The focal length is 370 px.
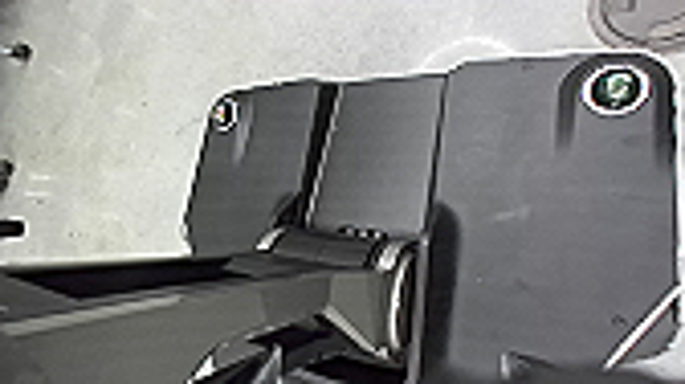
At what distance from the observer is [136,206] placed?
113.2 cm

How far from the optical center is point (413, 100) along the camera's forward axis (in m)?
0.536

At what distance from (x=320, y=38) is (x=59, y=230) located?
1152 mm

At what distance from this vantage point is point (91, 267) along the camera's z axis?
0.758 ft

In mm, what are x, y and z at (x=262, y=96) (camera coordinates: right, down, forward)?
(-131, -158, 606)

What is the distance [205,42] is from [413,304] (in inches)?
39.63

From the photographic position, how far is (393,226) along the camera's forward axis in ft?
1.577

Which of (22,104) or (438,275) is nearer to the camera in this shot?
(438,275)

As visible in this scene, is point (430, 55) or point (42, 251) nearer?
point (430, 55)

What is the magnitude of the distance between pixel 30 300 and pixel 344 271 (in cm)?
20.4

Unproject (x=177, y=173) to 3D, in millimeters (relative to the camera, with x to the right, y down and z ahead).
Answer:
(-481, -54, 1068)

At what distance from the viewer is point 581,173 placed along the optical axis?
1.253ft

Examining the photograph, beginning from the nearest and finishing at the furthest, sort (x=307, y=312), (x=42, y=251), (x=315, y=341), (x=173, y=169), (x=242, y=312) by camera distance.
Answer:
1. (x=242, y=312)
2. (x=307, y=312)
3. (x=315, y=341)
4. (x=173, y=169)
5. (x=42, y=251)

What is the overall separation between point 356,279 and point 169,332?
169mm

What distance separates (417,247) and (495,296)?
9.5 centimetres

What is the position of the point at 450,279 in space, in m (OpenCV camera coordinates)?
(0.118, 0.096, 0.404)

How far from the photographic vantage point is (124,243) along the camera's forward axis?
113.9 centimetres

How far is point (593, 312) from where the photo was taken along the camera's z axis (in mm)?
354

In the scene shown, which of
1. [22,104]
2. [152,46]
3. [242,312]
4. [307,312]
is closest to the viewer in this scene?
[242,312]

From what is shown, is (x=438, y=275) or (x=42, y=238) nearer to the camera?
(x=438, y=275)

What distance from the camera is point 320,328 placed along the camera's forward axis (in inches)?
12.51

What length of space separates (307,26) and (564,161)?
72.9 cm

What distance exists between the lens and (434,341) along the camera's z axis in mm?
396
